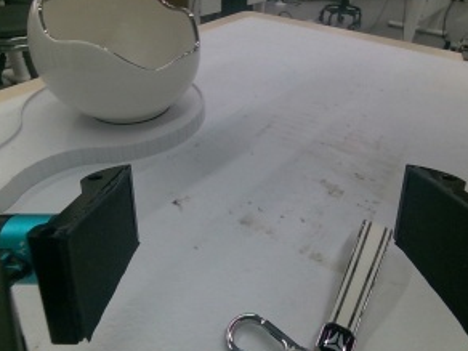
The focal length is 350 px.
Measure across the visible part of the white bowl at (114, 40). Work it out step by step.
True size ≈ 12.2 cm
Edges: (32, 56), (197, 56)
Size in pixels = 197 - 32 = 165 px
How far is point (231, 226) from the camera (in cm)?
22.9
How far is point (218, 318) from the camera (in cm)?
17.8
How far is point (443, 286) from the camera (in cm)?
8.4
